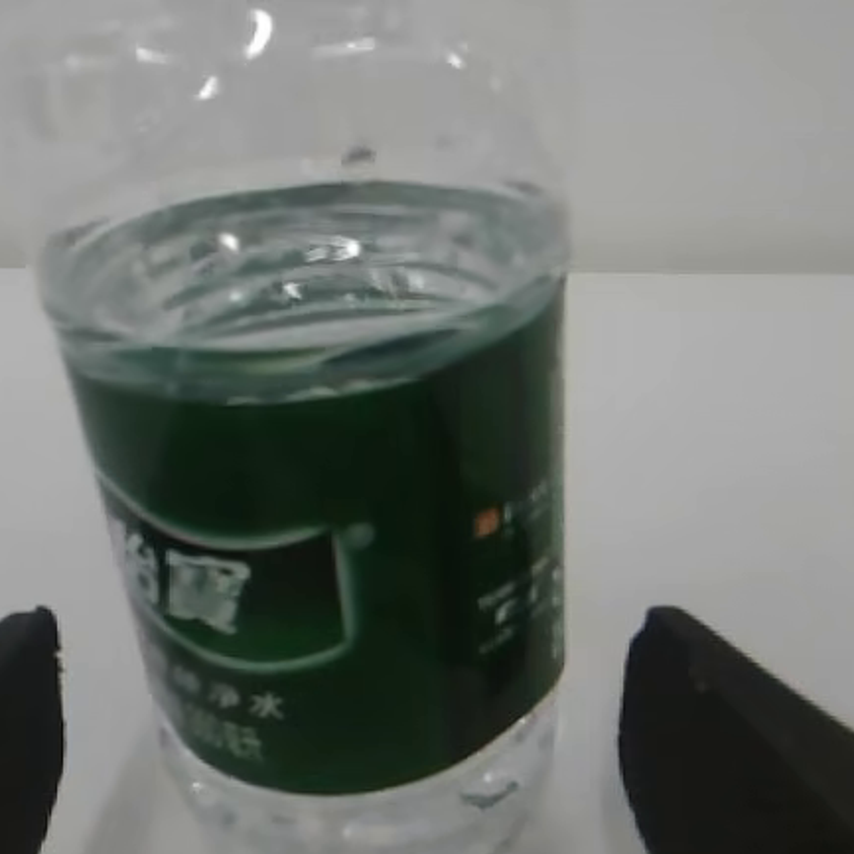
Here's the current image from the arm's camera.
the bottle at column 314, row 535 distance (gripper tips): 1 inch.
